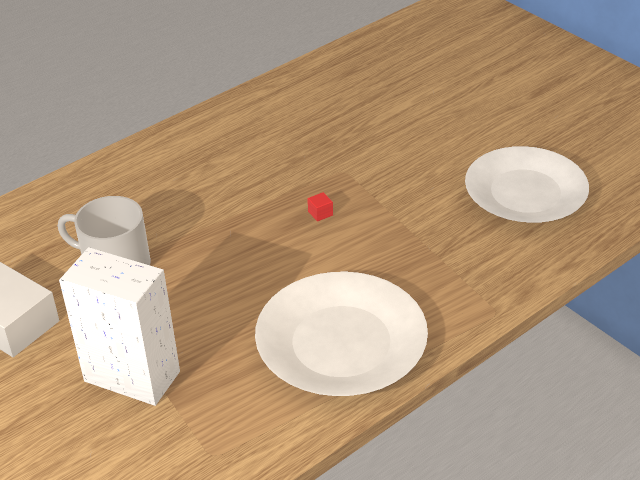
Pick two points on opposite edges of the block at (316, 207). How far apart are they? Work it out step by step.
Real size ~ 3.8 cm
Opposite edges: (308, 211), (332, 201)
Apparent size = sqrt((332 - 308)**2 + (211 - 201)**2) = 26 px
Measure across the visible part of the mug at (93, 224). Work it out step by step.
Real size ~ 12.3 cm
Opposite edges: (59, 219), (145, 232)
Apparent size = sqrt((145 - 59)**2 + (232 - 219)**2) = 87 px
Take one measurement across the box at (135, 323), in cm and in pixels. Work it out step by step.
Real size ~ 11.7 cm
Opposite edges: (73, 334), (171, 318)
Apparent size = sqrt((171 - 73)**2 + (334 - 318)**2) = 99 px
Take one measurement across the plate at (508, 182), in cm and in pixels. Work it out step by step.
Real size ~ 17.6 cm
Opposite edges: (465, 178), (588, 190)
Apparent size = sqrt((588 - 465)**2 + (190 - 178)**2) = 124 px
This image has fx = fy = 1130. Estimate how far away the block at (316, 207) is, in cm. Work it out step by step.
Depth = focal length * real size / apparent size = 1130 * 3.8 / 26 = 165.2 cm
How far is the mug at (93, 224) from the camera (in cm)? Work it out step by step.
Depth = focal length * real size / apparent size = 1130 * 12.3 / 87 = 159.8 cm
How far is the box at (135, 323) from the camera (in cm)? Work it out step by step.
Depth = focal length * real size / apparent size = 1130 * 11.7 / 99 = 133.5 cm
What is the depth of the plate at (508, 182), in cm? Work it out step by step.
Depth = focal length * real size / apparent size = 1130 * 17.6 / 124 = 160.4 cm
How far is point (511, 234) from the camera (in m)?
1.57
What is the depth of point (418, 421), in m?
2.10
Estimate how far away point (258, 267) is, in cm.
153.0
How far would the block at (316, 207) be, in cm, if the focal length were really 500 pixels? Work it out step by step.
Depth = focal length * real size / apparent size = 500 * 3.8 / 26 = 73.1 cm
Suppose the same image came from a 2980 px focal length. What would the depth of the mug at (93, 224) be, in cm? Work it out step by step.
Depth = focal length * real size / apparent size = 2980 * 12.3 / 87 = 421.3 cm
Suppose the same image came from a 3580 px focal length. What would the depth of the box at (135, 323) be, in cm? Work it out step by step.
Depth = focal length * real size / apparent size = 3580 * 11.7 / 99 = 423.1 cm
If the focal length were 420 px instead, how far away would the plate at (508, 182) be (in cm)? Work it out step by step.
Depth = focal length * real size / apparent size = 420 * 17.6 / 124 = 59.6 cm
